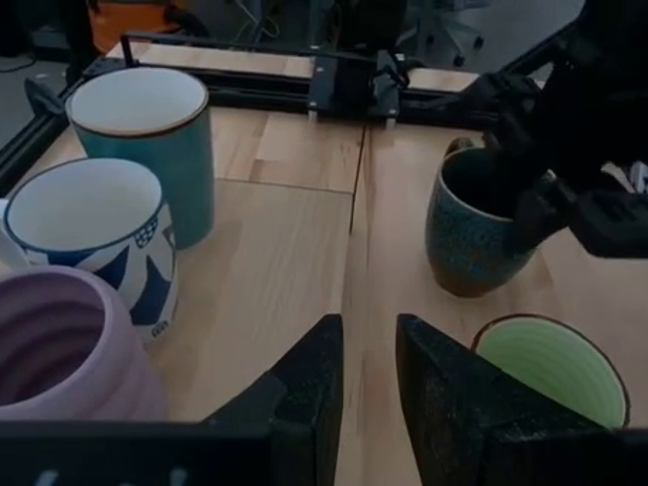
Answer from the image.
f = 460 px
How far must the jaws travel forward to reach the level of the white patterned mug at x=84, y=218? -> around 14.1 cm
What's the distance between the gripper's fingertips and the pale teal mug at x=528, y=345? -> around 22.1 cm
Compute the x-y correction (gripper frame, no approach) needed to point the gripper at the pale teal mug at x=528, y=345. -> 11.4 cm to the right / 9.7 cm down
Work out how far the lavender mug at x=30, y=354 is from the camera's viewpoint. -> around 23.8 cm
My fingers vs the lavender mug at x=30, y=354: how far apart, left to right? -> 17.0 cm to the left
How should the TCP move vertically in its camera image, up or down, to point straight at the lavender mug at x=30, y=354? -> down
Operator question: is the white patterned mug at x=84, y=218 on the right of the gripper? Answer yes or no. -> no
